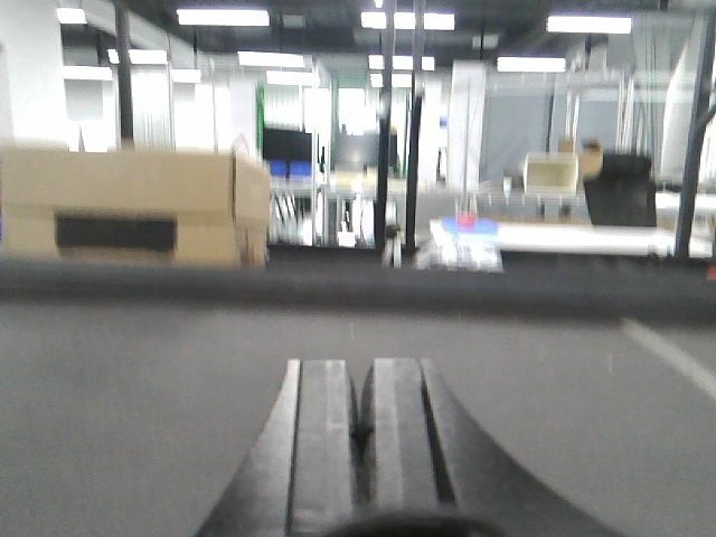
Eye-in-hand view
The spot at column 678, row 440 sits 512 millimetres from the camera.
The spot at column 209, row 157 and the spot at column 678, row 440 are 807 millimetres apart.
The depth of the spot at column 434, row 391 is 100 millimetres.
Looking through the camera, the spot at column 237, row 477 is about 79 millimetres away.
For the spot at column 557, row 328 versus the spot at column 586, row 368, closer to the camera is the spot at column 586, row 368.
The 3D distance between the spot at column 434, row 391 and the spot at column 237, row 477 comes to 38 millimetres.
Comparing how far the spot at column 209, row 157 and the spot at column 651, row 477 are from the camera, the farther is the spot at column 209, row 157.
